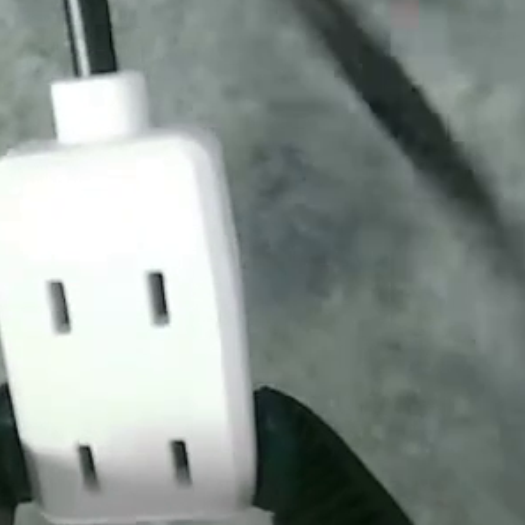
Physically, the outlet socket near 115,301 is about 53 millimetres in length.
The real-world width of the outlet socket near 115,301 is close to 33 millimetres.
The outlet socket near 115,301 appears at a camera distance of 105 millimetres.
